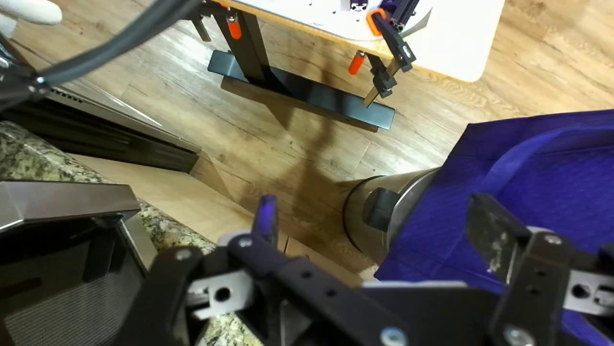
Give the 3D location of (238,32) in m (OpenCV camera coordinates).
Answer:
(-0.143, -0.287, 0.715)

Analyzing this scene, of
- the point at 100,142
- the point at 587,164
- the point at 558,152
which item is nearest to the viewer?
the point at 587,164

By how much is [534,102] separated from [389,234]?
1.063 meters

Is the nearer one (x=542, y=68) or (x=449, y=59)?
(x=449, y=59)

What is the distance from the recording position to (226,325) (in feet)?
1.390

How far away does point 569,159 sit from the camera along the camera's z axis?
1.362 feet

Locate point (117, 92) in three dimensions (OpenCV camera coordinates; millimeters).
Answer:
(-704, -297, 1294)

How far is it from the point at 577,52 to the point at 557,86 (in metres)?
0.157

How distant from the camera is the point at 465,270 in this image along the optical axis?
453 millimetres

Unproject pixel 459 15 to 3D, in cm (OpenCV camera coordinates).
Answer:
(24.6, -26.0, 57.6)

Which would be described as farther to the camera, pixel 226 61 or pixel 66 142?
pixel 226 61

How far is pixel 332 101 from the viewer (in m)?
1.233

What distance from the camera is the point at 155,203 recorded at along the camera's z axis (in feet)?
1.635

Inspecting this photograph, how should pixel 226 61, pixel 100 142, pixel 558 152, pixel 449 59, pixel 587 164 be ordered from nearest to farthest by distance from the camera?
pixel 587 164 < pixel 558 152 < pixel 449 59 < pixel 100 142 < pixel 226 61

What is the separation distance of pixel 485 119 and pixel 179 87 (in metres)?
1.148

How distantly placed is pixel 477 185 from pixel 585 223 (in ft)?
0.573

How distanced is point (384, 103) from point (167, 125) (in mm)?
804

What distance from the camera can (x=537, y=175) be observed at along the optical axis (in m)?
0.446

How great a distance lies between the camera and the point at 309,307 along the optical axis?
3.19 inches

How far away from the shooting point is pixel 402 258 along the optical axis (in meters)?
0.573

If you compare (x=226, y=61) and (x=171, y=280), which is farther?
(x=226, y=61)

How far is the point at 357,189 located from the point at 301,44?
577 mm

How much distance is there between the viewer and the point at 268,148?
4.242 feet
